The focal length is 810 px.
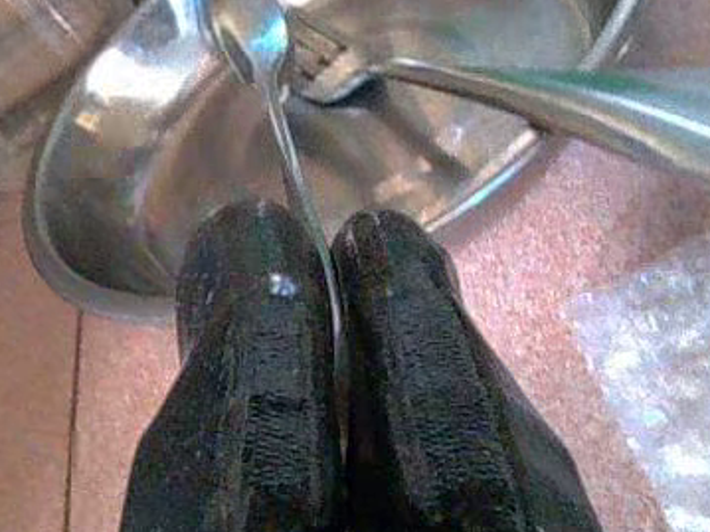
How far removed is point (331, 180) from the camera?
0.640 feet

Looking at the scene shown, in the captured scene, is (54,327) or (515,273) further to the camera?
(54,327)

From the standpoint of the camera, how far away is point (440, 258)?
9.1cm

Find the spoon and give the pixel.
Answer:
(266, 82)

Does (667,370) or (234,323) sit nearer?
(234,323)

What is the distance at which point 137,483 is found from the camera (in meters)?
0.062

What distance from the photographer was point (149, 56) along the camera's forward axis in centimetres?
23.2

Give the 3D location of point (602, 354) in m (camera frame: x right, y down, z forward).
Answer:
(0.037, 0.013, 0.126)

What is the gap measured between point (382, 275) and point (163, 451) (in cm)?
3.0

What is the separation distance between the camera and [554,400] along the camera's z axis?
0.448ft

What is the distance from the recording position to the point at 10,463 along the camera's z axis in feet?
0.629

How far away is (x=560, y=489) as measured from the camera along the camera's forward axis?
0.064 m

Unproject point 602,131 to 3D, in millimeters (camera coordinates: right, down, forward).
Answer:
(35, -20, 118)

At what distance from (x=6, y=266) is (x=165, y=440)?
0.677 feet

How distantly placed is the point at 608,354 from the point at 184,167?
0.437ft

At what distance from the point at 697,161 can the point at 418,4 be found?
13.6 centimetres

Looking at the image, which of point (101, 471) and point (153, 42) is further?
point (153, 42)

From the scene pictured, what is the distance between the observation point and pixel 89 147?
0.717 feet
